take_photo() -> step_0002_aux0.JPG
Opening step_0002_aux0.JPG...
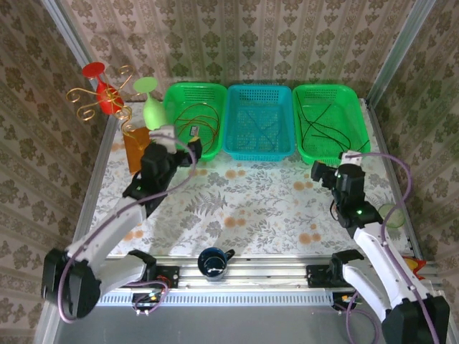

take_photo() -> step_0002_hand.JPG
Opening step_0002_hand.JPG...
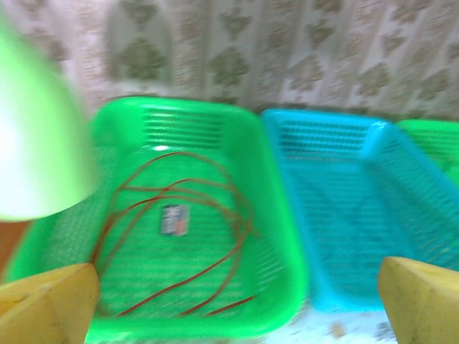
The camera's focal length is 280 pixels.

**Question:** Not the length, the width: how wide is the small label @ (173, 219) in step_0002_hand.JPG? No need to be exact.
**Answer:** 4 cm

